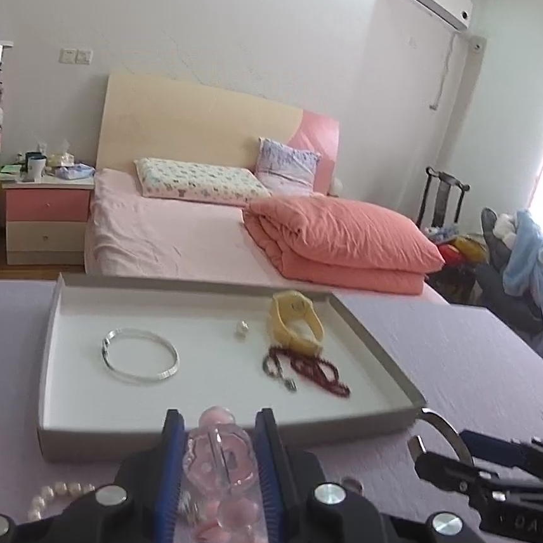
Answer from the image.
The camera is 223mm above the tabletop.
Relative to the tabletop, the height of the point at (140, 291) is 20mm.
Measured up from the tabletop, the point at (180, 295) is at 17mm.
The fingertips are 125mm off the tabletop.
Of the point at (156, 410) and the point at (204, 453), the point at (204, 453) is higher.
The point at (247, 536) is 124mm above the tabletop.
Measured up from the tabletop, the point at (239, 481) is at 127mm.
